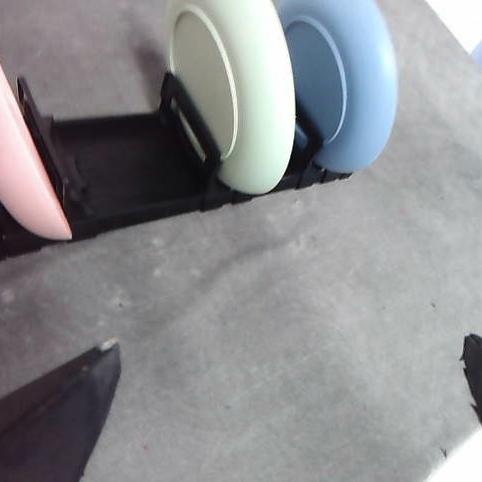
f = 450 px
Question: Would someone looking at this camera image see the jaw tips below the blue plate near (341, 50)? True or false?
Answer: True.

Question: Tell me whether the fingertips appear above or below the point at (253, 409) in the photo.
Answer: Above.

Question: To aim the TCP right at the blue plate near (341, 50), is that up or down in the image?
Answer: Up.

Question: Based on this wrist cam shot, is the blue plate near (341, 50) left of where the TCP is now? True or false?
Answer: False.

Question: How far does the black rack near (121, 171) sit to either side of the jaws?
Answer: Left 6.5 inches.

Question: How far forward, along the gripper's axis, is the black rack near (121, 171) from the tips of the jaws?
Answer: 12.8 inches.

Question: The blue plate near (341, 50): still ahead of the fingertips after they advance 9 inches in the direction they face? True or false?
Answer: True.

